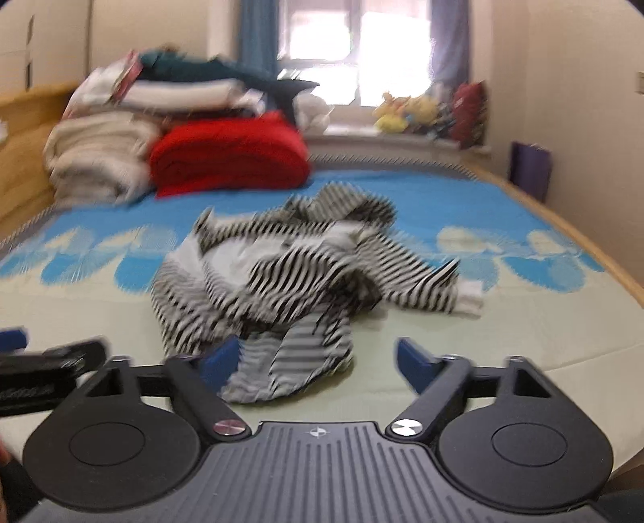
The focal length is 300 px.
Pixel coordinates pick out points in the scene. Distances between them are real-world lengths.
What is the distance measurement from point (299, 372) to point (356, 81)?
240.4 cm

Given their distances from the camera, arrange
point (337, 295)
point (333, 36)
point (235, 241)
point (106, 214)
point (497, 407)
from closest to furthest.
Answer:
1. point (497, 407)
2. point (337, 295)
3. point (235, 241)
4. point (106, 214)
5. point (333, 36)

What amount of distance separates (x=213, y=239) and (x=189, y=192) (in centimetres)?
49.0

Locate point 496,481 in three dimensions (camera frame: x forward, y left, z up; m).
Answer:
(0.037, -0.031, -0.038)

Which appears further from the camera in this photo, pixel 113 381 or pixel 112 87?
pixel 112 87

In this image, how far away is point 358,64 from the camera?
1.992 meters

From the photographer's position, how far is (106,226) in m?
0.834

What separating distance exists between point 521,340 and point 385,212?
452 millimetres

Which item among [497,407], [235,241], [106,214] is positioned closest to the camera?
[497,407]

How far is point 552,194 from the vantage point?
3.840 ft

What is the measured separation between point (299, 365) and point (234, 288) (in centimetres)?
22.5

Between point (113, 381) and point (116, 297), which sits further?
point (116, 297)

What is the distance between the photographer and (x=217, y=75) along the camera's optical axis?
99.7 cm

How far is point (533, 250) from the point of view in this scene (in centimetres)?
68.5

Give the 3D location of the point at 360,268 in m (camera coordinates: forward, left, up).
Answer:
(0.436, -0.057, 0.004)

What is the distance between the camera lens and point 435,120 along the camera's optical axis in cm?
147.0

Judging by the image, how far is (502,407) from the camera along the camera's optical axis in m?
0.058

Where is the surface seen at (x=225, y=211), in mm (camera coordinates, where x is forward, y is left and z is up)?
(888, 296, 184)

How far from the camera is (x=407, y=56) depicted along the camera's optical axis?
1.900 meters

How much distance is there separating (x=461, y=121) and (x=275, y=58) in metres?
1.389

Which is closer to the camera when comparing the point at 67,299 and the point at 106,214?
the point at 67,299

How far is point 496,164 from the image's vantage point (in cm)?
141.9

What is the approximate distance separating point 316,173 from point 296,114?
10.71 inches
